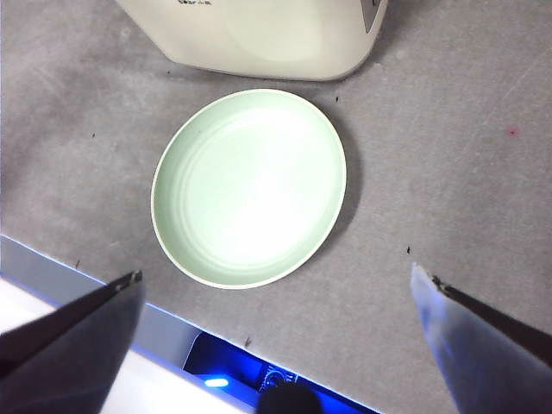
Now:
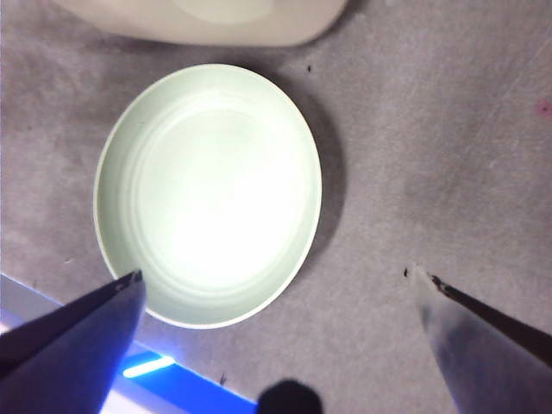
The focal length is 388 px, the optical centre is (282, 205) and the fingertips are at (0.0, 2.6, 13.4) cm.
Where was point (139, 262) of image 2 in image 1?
[183, 241]
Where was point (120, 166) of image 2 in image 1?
[178, 163]
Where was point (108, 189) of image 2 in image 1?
[166, 179]
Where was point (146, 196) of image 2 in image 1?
[195, 188]
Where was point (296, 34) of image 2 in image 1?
[329, 71]
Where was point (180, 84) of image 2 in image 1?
[235, 103]
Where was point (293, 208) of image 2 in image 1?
[319, 200]
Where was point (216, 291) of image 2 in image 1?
[249, 265]
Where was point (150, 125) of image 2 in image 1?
[205, 134]
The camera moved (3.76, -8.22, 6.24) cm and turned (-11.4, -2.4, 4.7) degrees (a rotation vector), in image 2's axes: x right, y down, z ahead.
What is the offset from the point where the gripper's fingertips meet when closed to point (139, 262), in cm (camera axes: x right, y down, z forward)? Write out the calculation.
Same point in image 1: (183, 241)
Lens distortion: small
With the camera's turn undone = (183, 241) rotated by (11.4, 2.4, -4.7) degrees = (200, 171)
Disparity in y = 171 - 262 = -91 px
Pixels from centre = 171 - 205 = -34 px
Depth = (focal length * move down - pixels from centre * move ahead) / disparity = (388 * (-8.22) - (-34) * 6.24) / (-91) = (-3189.36 - (-212.16)) / (-91) = -2977.2 / (-91) = 32.7 cm
Right of the camera = (x - centre x) * depth / focal length = (139 - 282) * 32.7 / 388 = -12.1 cm
Down from the camera = (y - centre y) * depth / focal length = (262 - 205) * 32.7 / 388 = 4.8 cm
Offset = (right, down, depth) - fingertips = (-12.1, 4.8, 32.7) - (0.0, 2.6, 13.4) = (-12.1, 2.2, 19.3) cm
Would the fingertips close on that exact spot? no
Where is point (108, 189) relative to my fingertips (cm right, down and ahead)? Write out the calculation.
Same point in image 1: (166, 179)
Lens distortion: small
With the camera's turn undone = (166, 179) rotated by (11.4, 2.4, -4.7) degrees = (175, 110)
Disparity in y = 110 - 189 = -79 px
Pixels from centre = 110 - 205 = -95 px
Depth = (focal length * move down - pixels from centre * move ahead) / disparity = (388 * (-8.22) - (-95) * 6.24) / (-79) = (-3189.36 - (-592.8)) / (-79) = -2596.56 / (-79) = 32.9 cm
Right of the camera = (x - centre x) * depth / focal length = (108 - 282) * 32.9 / 388 = -14.8 cm
Down from the camera = (y - centre y) * depth / focal length = (189 - 205) * 32.9 / 388 = -1.4 cm
Offset = (right, down, depth) - fingertips = (-14.8, -1.4, 32.9) - (0.0, 2.6, 13.4) = (-14.8, -4.0, 19.5) cm
Would the fingertips close on that exact spot? no
